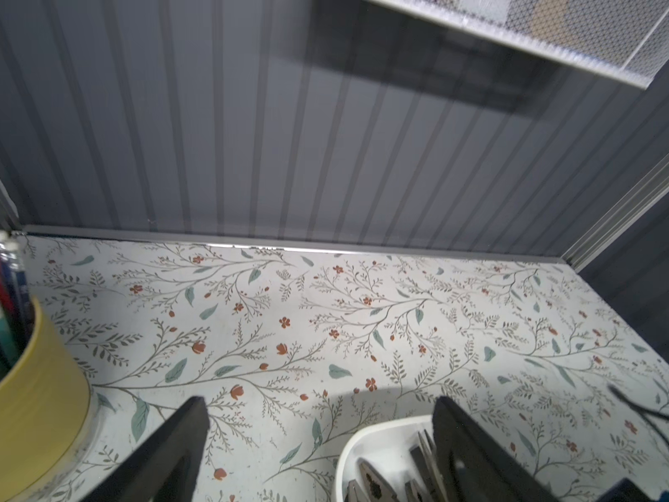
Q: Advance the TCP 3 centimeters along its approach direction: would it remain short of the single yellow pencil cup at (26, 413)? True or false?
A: True
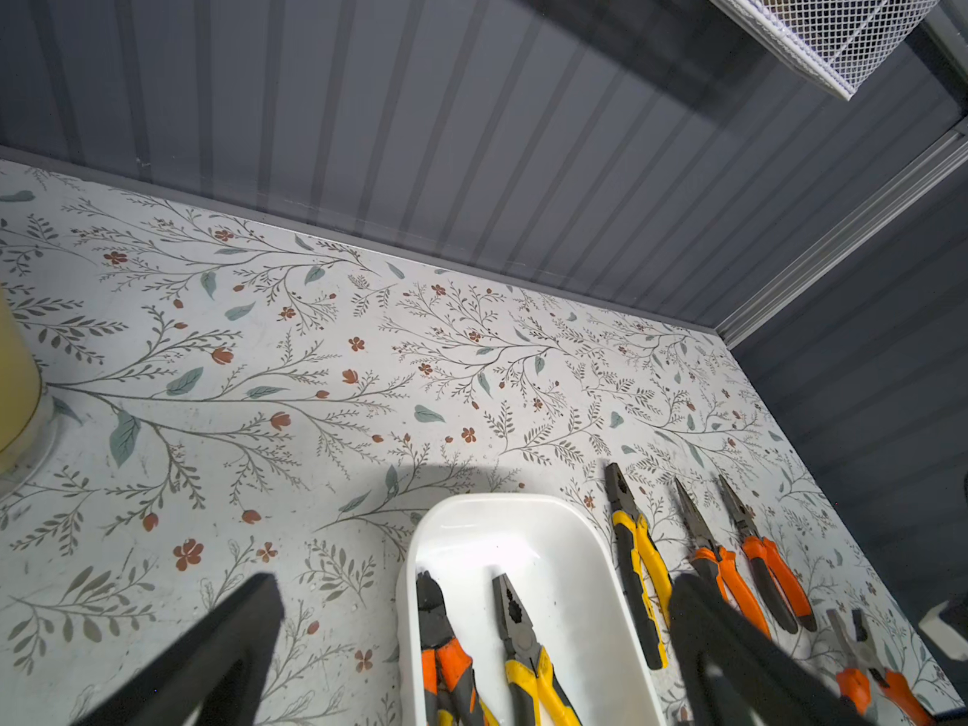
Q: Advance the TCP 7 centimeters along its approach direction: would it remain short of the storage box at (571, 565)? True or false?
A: True
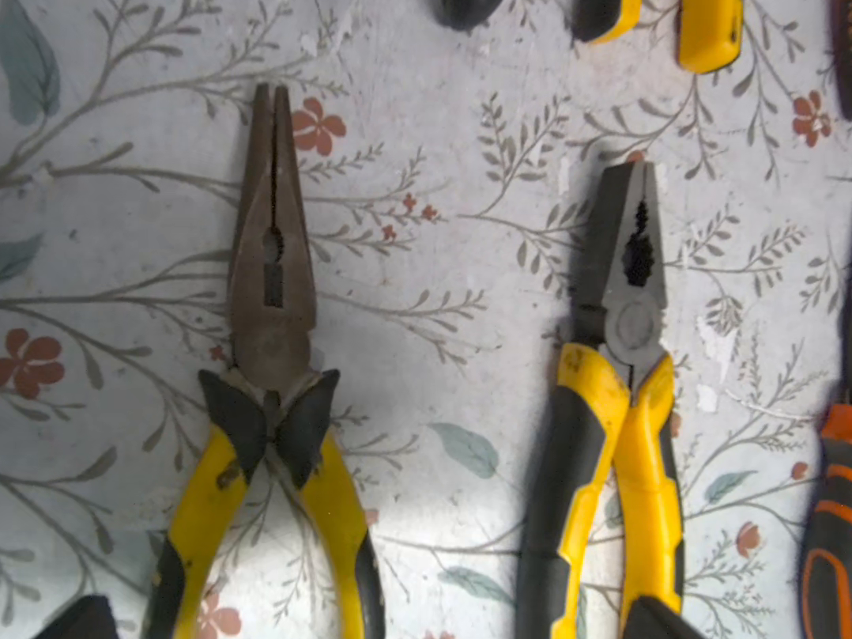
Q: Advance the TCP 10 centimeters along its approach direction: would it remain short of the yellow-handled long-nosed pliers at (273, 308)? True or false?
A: False
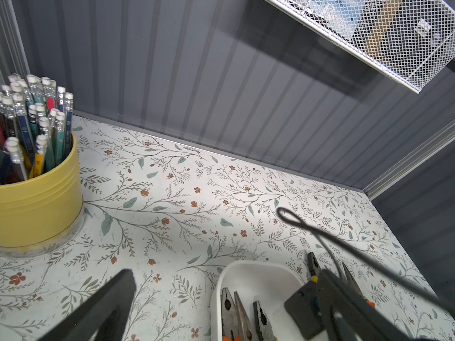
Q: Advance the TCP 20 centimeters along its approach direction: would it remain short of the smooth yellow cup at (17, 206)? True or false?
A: False
